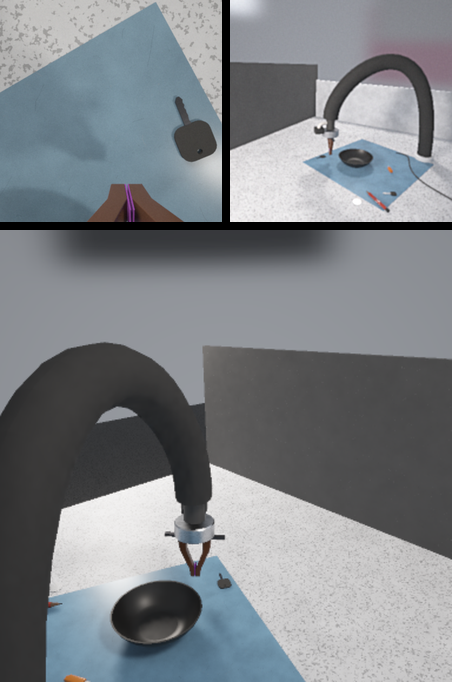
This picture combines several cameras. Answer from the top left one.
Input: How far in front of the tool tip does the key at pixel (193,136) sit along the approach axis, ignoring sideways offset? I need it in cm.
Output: About 3.1 cm.
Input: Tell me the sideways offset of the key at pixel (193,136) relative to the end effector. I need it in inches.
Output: Probably 2.1 in to the right.
